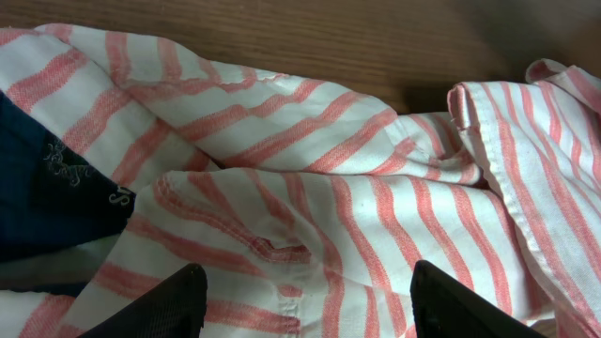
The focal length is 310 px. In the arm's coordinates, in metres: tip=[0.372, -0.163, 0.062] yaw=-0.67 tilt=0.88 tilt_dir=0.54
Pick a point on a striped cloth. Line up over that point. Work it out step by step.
Striped cloth: at (305, 189)
Going straight down, the gripper lands at: (258, 278)
Gap right in the picture: about 0.021 m
Gap up in the picture: about 0.042 m
Picture right, in the arm's axes = (cos(yaw), sin(yaw)) = (cos(-0.67), sin(-0.67)) = (0.784, -0.621)
Picture up, in the arm's axes = (-sin(yaw), cos(yaw)) = (0.621, 0.784)
Move = gap right * picture right + gap up * picture up = 0.021 * (0.784, -0.621) + 0.042 * (0.621, 0.784) = (0.043, 0.020) m
Goal = tip + move = (0.372, -0.163) + (0.043, 0.020) = (0.415, -0.143) m
Length of the move = sqrt(0.043^2 + 0.020^2) = 0.047 m
Lined up to begin with (within 0.02 m)? 0.047 >= 0.02, so no
